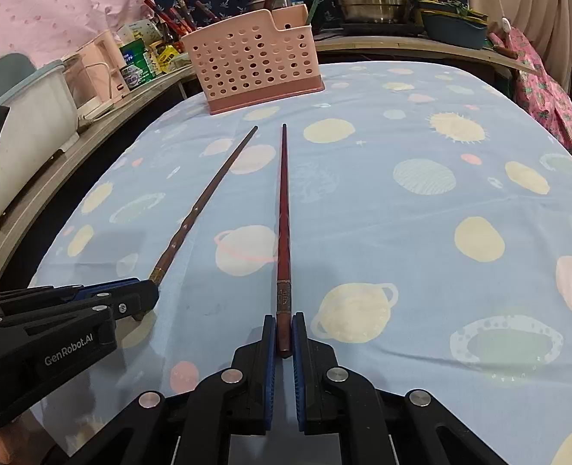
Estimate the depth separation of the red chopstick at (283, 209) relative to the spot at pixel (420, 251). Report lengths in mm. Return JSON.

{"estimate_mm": 45}

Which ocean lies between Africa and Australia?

The Indian Ocean lies between Africa and Australia.

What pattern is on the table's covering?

It has scattered rounded spots in pale yellow, pink and other light shades on a light blue background.

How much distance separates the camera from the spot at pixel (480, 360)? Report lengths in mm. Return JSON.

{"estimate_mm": 87}

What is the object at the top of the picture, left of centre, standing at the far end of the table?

A pinkish-brown basket with holes

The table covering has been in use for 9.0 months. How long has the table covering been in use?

The table covering has been in use for 9.0 months.

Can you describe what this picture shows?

A black robotic gripper is over a table with a light blue covering, where two thin dark sticks lie in front of a pinkish-brown basket and other household items.

